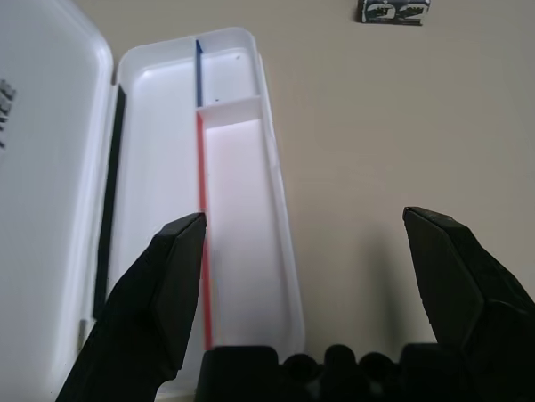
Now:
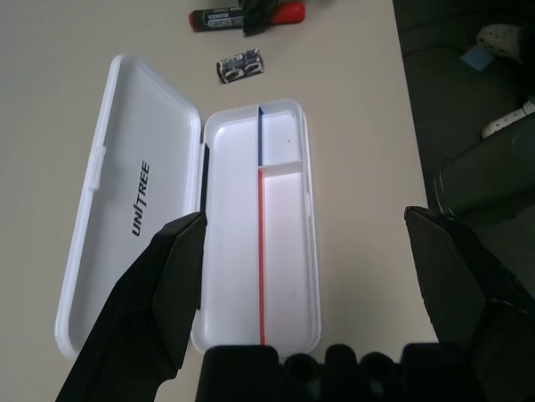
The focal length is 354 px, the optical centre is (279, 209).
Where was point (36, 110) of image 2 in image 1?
out of view
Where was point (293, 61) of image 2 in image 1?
[470, 27]
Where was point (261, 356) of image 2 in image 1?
on the gripper
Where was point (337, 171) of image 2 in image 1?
[510, 209]
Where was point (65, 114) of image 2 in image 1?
out of view
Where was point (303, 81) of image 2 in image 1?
[480, 57]
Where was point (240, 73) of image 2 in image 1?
[388, 16]
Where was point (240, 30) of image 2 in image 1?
out of view
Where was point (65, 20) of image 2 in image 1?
out of view
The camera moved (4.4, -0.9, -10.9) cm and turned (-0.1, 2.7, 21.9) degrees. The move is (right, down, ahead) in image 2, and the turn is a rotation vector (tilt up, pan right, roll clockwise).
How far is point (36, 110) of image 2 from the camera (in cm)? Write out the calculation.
In image 1: out of view, so can't triangulate
Depth by eye ~ 37.8 cm
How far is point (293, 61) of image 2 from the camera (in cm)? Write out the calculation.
In image 1: (470, 27)
Lens distortion: small
With the camera's turn undone = (470, 27) rotated by (0.1, -2.7, -21.9) degrees = (370, -24)
Disparity in y = -24 - 61 = -85 px
Pixels from centre = -24 - 209 = -233 px
Depth = (focal length * move down - pixels from centre * move ahead) / disparity = (354 * (-0.9) - (-233) * (-10.9)) / (-85) = (-318.6 - 2539.7) / (-85) = -2858.3 / (-85) = 33.6 cm
